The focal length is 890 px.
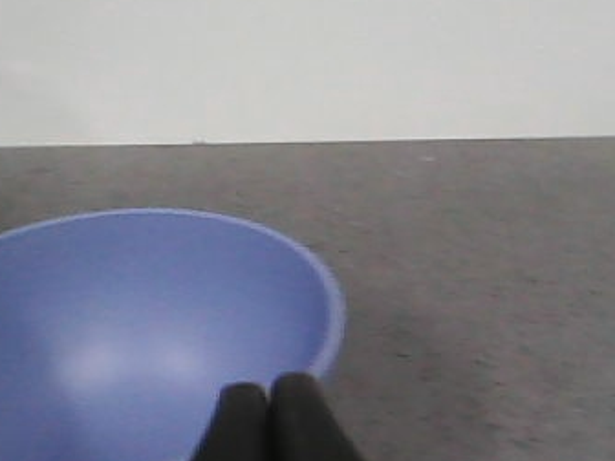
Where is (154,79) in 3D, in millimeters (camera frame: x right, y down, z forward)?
(-98, -97, 568)

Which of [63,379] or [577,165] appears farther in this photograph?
[577,165]

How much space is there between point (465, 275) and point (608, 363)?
0.277ft

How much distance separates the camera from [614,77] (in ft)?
1.869

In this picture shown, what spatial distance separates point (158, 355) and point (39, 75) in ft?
0.972

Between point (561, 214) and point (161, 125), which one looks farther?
point (161, 125)

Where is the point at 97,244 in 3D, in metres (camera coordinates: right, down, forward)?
(-0.079, 0.005, 0.335)

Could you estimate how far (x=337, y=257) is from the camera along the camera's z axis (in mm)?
451

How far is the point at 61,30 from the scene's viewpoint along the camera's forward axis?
1.807 feet

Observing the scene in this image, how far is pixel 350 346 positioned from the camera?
15.13 inches

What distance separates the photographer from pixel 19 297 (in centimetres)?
32.6

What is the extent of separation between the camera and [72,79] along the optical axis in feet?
1.860

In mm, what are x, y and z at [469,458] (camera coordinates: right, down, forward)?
(57, 81, 324)

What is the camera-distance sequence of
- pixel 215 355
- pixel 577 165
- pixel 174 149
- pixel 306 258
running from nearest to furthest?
pixel 306 258 < pixel 215 355 < pixel 577 165 < pixel 174 149

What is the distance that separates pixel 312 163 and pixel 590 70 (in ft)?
0.605

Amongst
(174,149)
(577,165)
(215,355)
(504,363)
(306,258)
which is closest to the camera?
(306,258)

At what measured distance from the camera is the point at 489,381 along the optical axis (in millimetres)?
361

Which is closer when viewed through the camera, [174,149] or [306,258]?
[306,258]

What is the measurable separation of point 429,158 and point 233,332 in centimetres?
26.7

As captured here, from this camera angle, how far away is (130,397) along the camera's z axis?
33.2 centimetres

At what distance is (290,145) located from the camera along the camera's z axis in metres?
0.579

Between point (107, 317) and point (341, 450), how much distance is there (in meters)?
0.256

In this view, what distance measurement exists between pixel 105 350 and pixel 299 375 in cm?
23.5
